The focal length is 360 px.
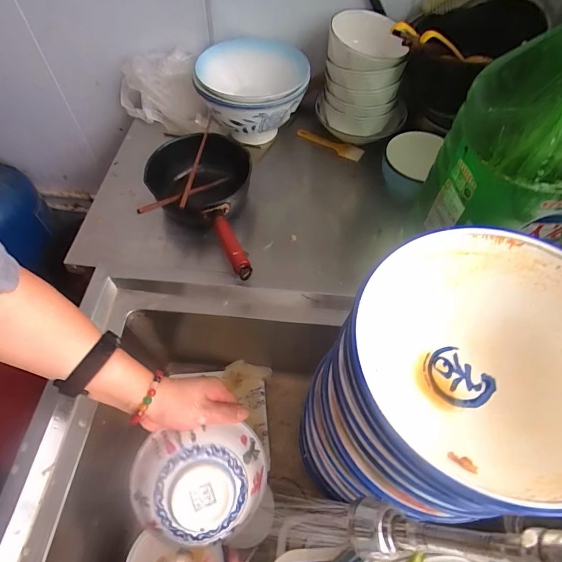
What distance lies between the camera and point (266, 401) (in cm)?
71.1

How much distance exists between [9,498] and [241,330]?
0.401m

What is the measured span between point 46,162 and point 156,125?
54.2cm

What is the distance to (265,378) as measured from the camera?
0.720 m

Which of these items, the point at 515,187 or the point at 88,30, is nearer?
the point at 515,187

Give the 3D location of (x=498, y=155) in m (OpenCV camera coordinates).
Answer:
(0.231, -0.134, 0.387)

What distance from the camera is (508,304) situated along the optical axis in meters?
0.329

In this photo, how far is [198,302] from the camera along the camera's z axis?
54.9cm

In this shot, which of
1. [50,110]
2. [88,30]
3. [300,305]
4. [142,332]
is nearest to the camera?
[300,305]

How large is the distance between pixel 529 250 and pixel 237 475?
1.154 ft

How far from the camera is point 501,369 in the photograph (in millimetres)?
330

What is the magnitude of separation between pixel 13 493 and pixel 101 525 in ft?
0.620

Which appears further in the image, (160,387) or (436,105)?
(436,105)

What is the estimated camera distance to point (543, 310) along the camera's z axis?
314 mm

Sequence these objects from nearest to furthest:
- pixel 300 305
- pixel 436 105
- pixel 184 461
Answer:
pixel 184 461
pixel 300 305
pixel 436 105

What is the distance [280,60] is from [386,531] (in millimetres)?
816

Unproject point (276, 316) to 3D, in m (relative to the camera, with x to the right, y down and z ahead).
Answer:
(-0.008, 0.055, 0.547)

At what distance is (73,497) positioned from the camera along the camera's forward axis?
540mm

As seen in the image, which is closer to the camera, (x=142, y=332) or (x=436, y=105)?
(x=142, y=332)

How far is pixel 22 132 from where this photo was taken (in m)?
1.025

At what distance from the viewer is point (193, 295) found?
0.552 metres

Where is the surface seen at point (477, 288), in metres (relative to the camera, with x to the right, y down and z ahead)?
(0.184, 0.008, 0.338)

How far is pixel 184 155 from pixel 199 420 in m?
0.508
